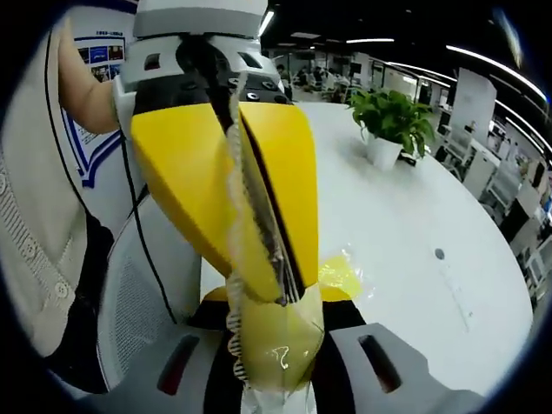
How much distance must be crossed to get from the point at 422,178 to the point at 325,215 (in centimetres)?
54.1

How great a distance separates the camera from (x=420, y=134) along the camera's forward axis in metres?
0.478

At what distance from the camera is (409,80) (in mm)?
3456

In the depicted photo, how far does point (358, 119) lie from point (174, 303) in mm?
863

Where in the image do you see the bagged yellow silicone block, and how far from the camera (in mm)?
(276, 341), 55 mm

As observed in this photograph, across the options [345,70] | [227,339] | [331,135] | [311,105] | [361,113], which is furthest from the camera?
[345,70]

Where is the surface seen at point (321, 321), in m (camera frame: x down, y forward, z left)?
(0.048, 0.064, -0.019)

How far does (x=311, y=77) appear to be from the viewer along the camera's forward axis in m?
4.682

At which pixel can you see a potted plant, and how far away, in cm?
(389,128), 51.0 cm

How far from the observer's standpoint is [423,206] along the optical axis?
0.483 metres

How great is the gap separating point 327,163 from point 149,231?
0.623m

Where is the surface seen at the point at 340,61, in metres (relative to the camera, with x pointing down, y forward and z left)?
(-4.454, 4.047, -1.966)

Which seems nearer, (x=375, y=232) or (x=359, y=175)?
(x=375, y=232)

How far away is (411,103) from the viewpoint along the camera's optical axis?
1.426 ft

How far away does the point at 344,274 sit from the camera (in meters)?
0.305

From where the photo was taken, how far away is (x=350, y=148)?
783mm

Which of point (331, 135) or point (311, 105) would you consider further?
point (311, 105)

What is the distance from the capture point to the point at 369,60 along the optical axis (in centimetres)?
367.4

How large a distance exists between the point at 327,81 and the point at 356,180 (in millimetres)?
5721
